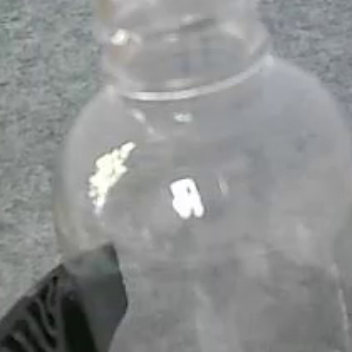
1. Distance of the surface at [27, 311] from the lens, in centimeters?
It's roughly 12 centimeters from the lens.
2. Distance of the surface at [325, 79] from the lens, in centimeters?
It's roughly 34 centimeters from the lens.
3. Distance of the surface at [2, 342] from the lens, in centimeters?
It's roughly 11 centimeters from the lens.
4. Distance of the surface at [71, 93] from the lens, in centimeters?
It's roughly 35 centimeters from the lens.
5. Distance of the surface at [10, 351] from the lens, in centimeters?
It's roughly 11 centimeters from the lens.
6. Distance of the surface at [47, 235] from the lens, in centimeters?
It's roughly 30 centimeters from the lens.
